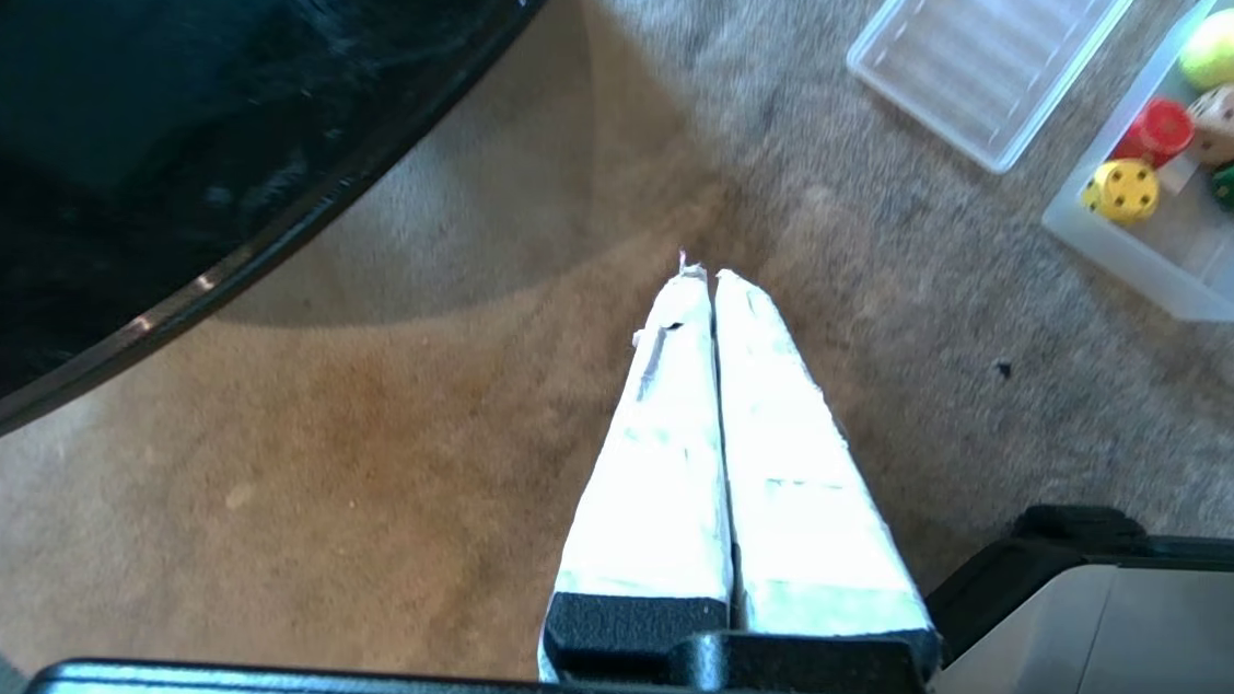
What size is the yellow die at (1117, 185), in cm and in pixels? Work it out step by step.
Actual span: about 5.8 cm
Opposite edges: (1094, 174), (1156, 205)
Span in pixels = sqrt((1156 - 1094)^2 + (205 - 174)^2) = 69 px
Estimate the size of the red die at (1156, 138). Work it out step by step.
Actual span: about 5.8 cm
Opposite edges: (1142, 160), (1180, 105)
Span in pixels = sqrt((1180 - 1142)^2 + (160 - 105)^2) = 67 px
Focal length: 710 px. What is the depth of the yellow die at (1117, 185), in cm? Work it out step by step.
Distance = focal length * actual span / span in pixels = 710 * 5.8 / 69 = 59.7 cm
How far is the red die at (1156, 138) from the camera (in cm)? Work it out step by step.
Distance = focal length * actual span / span in pixels = 710 * 5.8 / 67 = 61.5 cm
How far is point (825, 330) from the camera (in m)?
0.659
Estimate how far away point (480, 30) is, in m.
0.221
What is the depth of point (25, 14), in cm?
22.8
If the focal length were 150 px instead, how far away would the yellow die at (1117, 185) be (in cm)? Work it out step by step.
Distance = focal length * actual span / span in pixels = 150 * 5.8 / 69 = 12.6 cm
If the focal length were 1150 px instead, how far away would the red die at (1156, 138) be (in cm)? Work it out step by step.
Distance = focal length * actual span / span in pixels = 1150 * 5.8 / 67 = 99.6 cm
